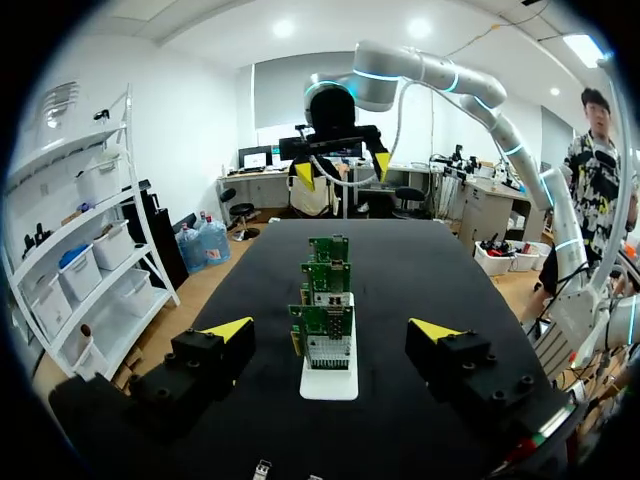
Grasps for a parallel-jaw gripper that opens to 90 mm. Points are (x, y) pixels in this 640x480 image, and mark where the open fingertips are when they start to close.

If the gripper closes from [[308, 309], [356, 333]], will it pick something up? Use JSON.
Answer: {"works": false, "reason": "slips"}

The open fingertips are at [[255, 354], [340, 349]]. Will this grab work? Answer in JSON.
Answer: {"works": false, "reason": "misses"}

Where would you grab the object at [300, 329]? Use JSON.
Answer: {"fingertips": [[282, 320], [362, 322]]}

